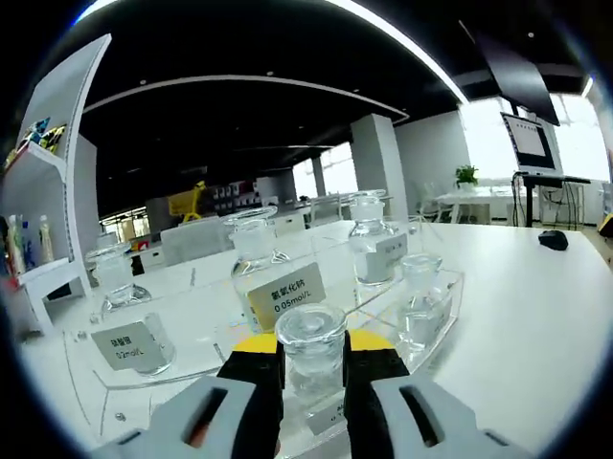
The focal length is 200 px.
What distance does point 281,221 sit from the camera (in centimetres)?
239.6

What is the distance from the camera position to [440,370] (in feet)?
0.403

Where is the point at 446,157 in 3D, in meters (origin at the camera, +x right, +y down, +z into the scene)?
(3.154, -1.792, 3.778)

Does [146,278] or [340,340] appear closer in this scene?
[340,340]

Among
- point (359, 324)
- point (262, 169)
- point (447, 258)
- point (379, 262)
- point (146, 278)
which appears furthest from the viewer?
point (262, 169)

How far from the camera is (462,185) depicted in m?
2.054

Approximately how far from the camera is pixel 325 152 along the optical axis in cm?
548.9

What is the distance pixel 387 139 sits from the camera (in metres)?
3.900

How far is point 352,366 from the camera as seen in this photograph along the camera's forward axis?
0.065 m

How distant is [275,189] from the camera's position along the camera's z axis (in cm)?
535.9

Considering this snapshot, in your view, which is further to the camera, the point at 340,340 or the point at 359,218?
the point at 359,218

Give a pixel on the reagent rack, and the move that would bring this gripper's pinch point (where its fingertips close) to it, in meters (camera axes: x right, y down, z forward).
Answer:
[421, 320], offset (0.091, 0.021, 0.012)

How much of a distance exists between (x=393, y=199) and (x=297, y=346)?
4280 mm

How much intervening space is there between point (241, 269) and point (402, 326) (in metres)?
0.128

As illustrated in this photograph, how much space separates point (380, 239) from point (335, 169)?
5.467m

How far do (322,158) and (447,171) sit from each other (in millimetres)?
3449

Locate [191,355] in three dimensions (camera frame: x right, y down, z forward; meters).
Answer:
(-0.074, 0.074, 0.090)

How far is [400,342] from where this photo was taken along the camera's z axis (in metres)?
0.124
